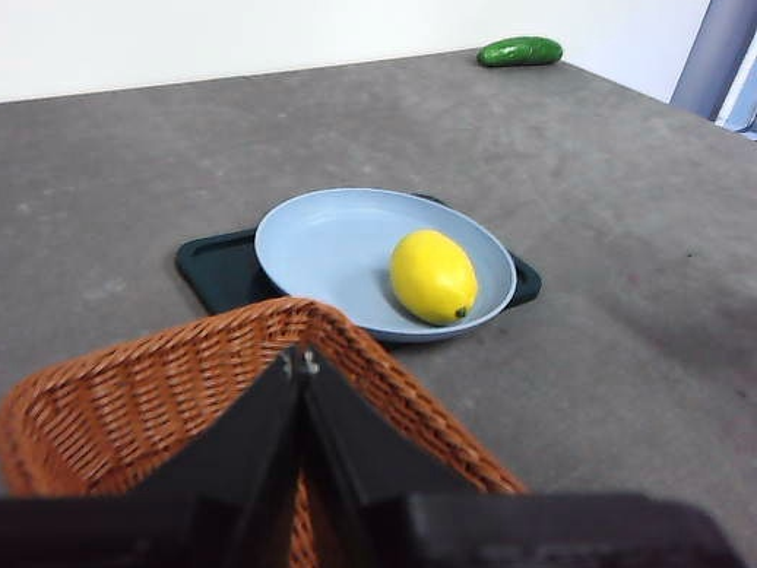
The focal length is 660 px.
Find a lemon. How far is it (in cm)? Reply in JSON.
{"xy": [433, 281], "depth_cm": 45.7}
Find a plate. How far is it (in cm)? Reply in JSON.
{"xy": [323, 244], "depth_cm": 55.8}
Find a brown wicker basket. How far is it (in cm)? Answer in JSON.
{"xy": [89, 424], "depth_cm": 34.0}
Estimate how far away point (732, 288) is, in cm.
58.7
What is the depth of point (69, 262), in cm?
51.1
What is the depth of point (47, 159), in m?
0.639
